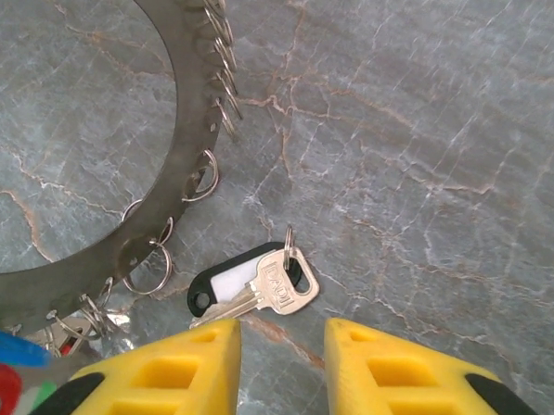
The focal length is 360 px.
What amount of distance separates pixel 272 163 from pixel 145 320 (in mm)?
86

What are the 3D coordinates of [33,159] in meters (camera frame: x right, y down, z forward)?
(-0.128, -0.025, 0.191)

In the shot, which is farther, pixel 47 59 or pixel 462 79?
pixel 47 59

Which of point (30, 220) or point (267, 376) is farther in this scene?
point (30, 220)

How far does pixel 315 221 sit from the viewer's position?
15.4cm

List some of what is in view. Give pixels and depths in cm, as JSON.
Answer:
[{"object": "black plastic tag", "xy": [201, 287], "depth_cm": 15.1}, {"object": "grey marbled table", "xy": [428, 119], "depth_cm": 16.2}]

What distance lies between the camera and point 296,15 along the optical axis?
19.8 centimetres

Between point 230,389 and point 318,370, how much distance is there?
0.203 feet

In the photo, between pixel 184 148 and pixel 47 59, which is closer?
pixel 184 148

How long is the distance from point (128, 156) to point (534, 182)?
0.18 m

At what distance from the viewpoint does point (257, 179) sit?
0.543 feet

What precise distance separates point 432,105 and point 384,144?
0.099 ft

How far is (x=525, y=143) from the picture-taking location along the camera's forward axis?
15.1cm

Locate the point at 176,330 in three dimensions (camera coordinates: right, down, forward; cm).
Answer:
(-4.0, 4.9, 14.7)

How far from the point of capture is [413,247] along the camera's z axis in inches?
5.63

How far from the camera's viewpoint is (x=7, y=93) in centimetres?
21.3

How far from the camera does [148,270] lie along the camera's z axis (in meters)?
0.16

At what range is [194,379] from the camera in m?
0.06
